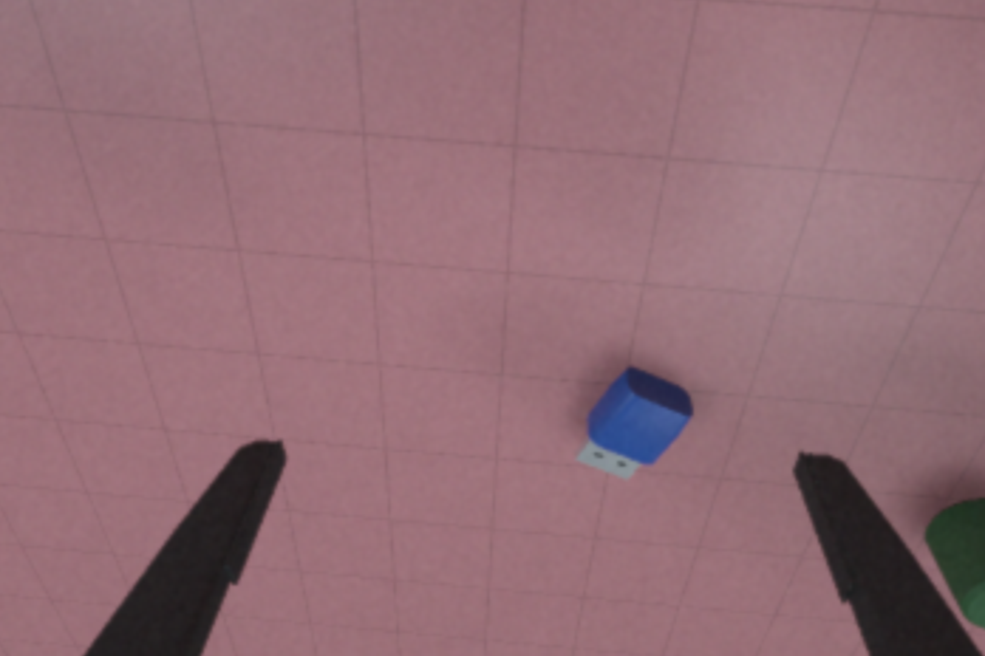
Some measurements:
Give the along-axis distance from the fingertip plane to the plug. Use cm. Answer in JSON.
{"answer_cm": 3.0}
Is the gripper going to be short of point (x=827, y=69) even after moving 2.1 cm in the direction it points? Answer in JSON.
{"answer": true}
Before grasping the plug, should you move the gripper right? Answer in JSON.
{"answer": true}
